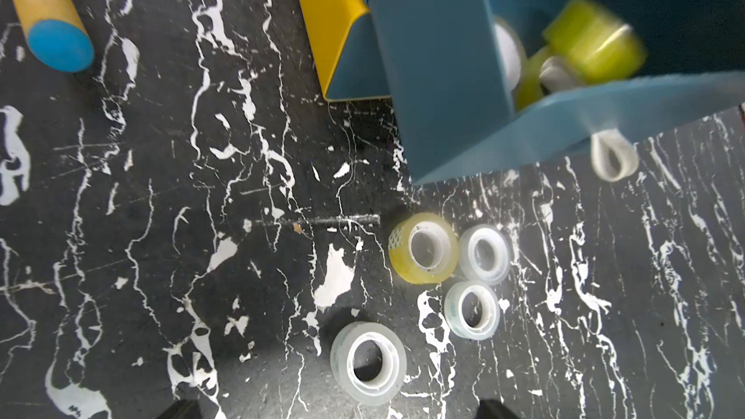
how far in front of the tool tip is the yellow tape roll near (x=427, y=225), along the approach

13.8 cm

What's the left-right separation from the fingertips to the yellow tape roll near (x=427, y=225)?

6.3 cm right

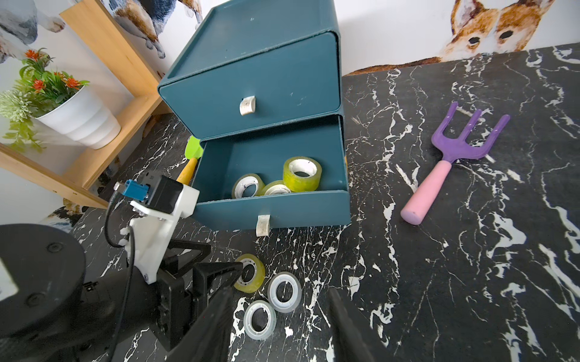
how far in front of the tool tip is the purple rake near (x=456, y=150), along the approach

23.1 cm

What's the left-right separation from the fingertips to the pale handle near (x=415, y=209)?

17.2 cm right

